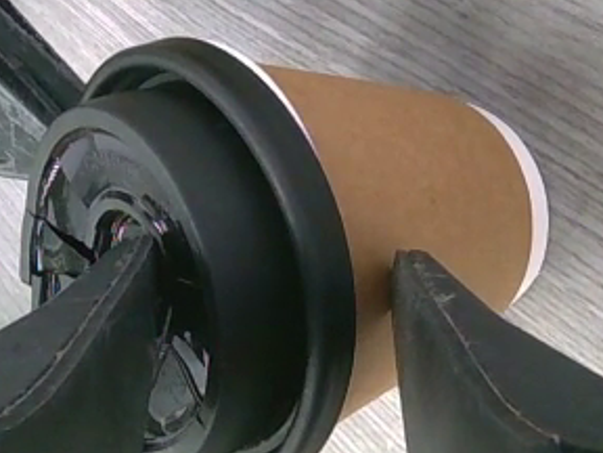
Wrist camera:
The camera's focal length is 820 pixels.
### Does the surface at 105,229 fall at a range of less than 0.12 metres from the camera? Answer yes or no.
no

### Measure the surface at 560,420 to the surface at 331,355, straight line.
0.066 metres

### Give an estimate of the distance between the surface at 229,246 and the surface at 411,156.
0.050 metres

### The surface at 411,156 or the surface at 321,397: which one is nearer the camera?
the surface at 321,397

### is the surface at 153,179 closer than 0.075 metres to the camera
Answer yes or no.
no

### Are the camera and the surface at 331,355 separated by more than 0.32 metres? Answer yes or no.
no

